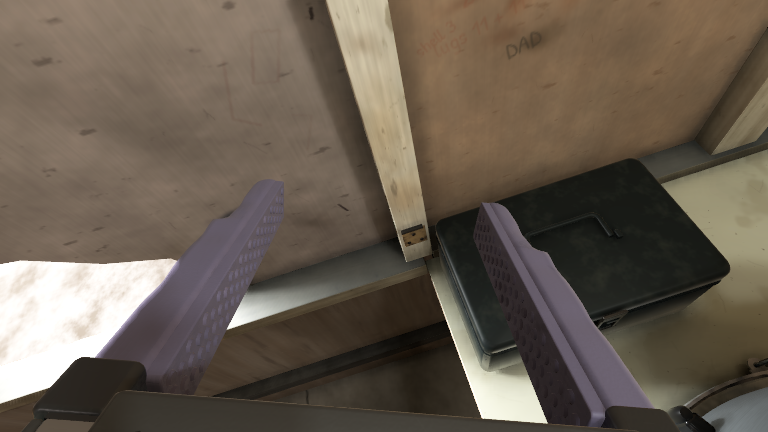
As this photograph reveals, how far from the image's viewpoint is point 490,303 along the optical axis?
514 mm

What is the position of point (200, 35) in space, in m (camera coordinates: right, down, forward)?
(-0.168, -0.165, 0.366)

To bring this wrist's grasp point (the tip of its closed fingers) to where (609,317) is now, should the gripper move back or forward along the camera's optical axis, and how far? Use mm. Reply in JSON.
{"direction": "forward", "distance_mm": 308}

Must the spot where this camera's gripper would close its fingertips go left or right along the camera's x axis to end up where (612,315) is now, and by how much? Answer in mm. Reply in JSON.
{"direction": "right", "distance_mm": 274}

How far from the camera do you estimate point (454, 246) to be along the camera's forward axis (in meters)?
0.57

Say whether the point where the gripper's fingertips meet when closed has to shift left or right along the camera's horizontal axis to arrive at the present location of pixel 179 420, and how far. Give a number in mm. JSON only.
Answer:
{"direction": "left", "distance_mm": 27}

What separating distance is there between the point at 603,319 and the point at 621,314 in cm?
2.1

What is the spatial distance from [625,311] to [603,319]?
27 mm

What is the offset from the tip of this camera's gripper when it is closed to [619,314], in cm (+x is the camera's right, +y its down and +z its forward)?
(28.1, 12.0, 30.8)

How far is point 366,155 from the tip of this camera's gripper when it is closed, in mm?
385

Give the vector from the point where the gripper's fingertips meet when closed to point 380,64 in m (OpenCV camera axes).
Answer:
(-0.002, -0.139, 0.204)

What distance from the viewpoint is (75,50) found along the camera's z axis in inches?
13.77

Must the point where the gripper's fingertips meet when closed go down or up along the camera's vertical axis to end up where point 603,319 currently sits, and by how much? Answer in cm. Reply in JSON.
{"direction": "down", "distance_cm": 12.7}

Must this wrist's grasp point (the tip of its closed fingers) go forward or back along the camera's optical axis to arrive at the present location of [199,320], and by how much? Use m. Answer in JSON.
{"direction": "back", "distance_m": 0.080}

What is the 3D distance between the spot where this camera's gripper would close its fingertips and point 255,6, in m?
0.29

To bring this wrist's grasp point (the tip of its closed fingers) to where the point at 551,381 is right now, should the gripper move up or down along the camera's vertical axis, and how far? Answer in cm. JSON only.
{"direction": "down", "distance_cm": 4.1}

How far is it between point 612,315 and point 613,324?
0.05 meters

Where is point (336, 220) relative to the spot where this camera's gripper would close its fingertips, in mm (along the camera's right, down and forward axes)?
(-76, 10, 476)

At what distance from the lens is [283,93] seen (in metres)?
0.44

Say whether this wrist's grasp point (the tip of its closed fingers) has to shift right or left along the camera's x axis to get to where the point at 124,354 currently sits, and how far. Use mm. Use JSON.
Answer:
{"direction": "left", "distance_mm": 48}
